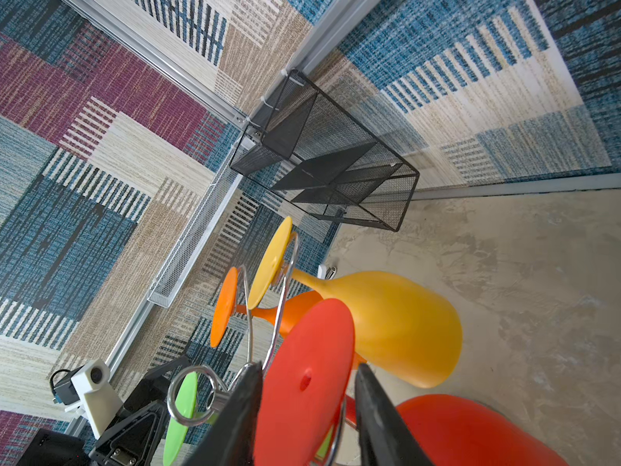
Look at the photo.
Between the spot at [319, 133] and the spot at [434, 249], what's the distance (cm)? Somewhere around 35.9 cm.
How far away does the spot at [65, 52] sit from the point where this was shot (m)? I'd say 0.590 m.
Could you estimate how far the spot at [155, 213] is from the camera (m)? Close to 0.690 m.
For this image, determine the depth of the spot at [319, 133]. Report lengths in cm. Estimated at 63.5 cm.
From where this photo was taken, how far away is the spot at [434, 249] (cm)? The depth is 51.1 cm.
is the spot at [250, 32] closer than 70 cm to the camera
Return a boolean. true
